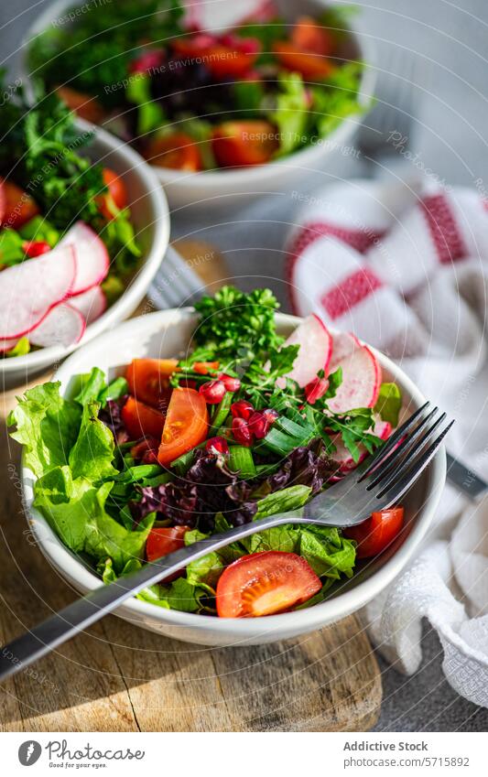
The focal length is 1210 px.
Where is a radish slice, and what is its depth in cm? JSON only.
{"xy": [87, 256], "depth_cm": 54.9}
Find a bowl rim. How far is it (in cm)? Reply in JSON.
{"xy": [263, 622], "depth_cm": 41.7}
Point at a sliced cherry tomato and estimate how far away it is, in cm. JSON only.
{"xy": [265, 585], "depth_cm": 43.3}
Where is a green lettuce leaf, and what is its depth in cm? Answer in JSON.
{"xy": [87, 518], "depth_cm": 43.7}
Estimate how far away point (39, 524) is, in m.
0.433
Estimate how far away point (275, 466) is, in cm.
45.1
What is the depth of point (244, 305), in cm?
49.8
